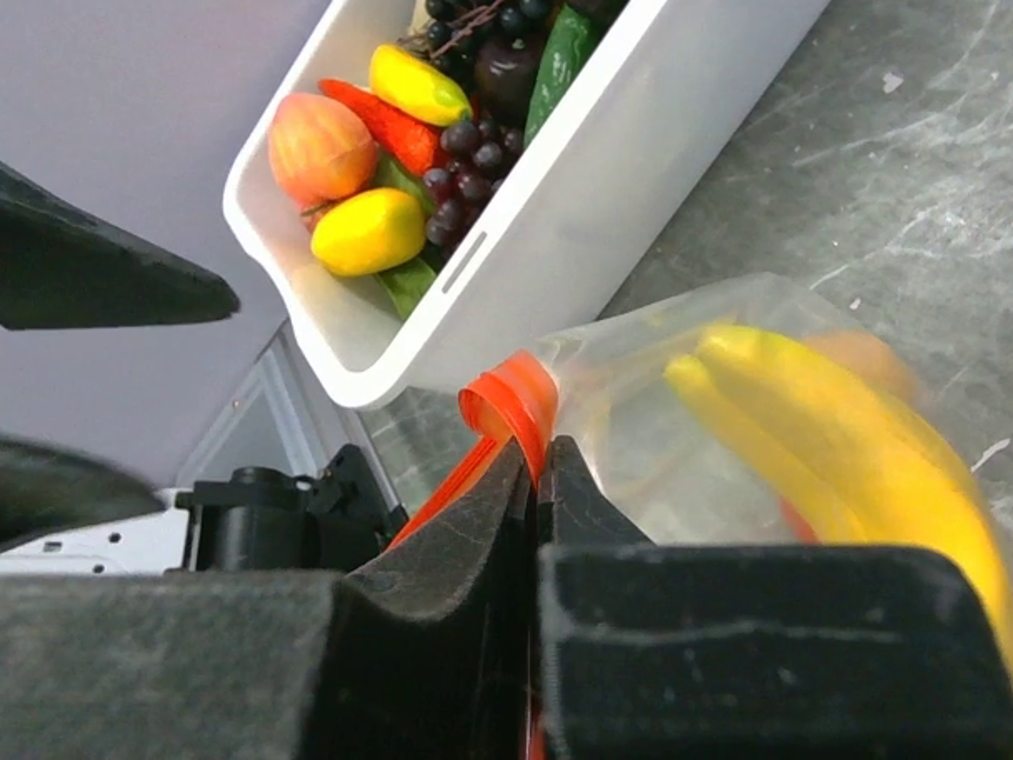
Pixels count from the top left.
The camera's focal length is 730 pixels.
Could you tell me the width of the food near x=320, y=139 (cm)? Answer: About 7.1 cm.
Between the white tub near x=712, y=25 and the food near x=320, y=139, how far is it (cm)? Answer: About 26.9 cm.
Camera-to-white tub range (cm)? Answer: About 37.8 cm.
